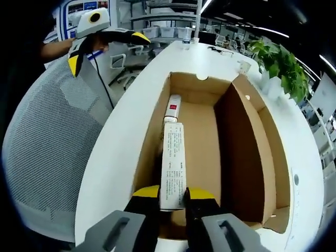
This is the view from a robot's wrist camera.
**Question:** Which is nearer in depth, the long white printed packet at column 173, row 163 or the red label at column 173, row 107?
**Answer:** the long white printed packet

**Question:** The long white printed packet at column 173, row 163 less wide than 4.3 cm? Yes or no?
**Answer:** yes

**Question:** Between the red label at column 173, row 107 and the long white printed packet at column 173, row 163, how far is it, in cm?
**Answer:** 14.9 cm

